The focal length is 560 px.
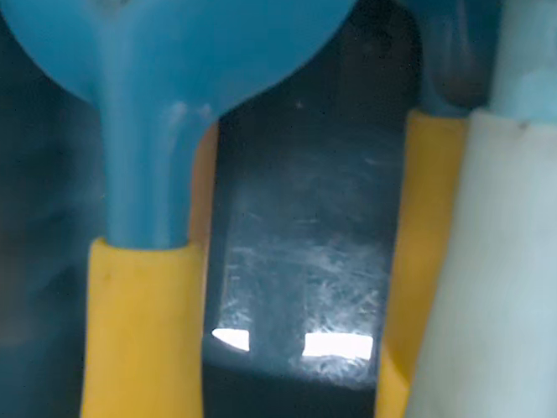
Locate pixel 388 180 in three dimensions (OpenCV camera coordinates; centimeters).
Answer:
(2.3, -0.6, 13.5)

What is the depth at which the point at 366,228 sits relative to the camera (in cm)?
13.9

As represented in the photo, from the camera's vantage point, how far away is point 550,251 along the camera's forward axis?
87mm

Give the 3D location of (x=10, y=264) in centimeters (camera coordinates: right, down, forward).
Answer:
(-6.1, 1.2, 11.9)

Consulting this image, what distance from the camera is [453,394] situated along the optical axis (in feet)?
0.309

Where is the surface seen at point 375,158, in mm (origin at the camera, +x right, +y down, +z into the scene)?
(20, -11, 134)

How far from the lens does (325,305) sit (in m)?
0.146

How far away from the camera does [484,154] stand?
3.46 inches

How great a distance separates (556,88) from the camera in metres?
0.082

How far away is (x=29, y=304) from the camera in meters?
0.127

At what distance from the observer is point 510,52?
0.084 metres

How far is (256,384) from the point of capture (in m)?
0.156
